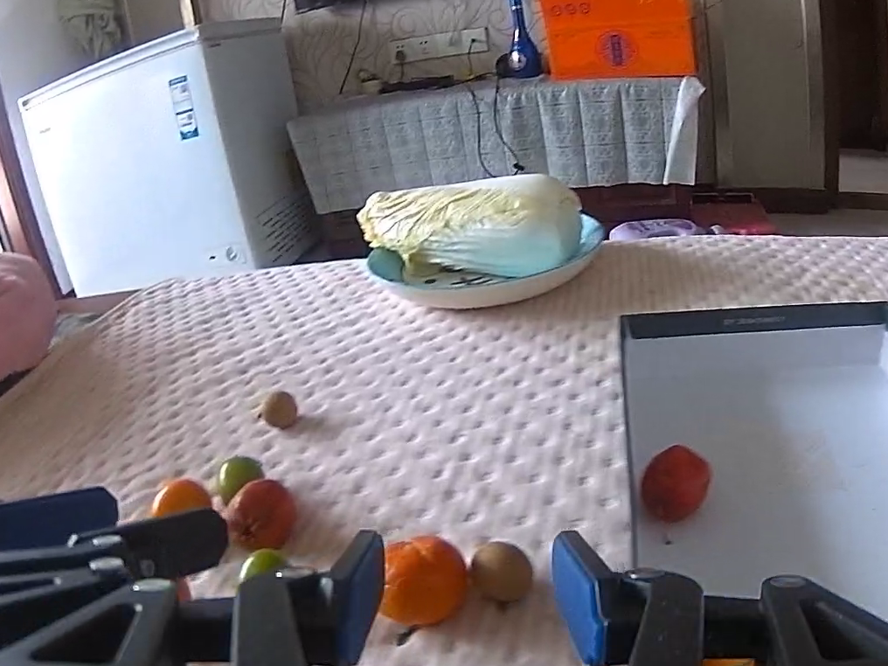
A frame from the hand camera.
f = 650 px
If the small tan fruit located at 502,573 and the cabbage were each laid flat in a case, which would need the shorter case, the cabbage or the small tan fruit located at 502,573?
the small tan fruit
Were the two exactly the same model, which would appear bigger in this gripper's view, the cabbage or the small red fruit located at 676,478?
the small red fruit
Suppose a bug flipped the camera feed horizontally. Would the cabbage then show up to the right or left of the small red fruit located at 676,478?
right
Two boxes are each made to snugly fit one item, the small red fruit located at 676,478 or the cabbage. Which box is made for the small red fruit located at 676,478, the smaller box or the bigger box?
the smaller box
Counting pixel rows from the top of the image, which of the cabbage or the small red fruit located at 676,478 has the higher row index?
the small red fruit
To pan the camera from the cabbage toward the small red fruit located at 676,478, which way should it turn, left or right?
right
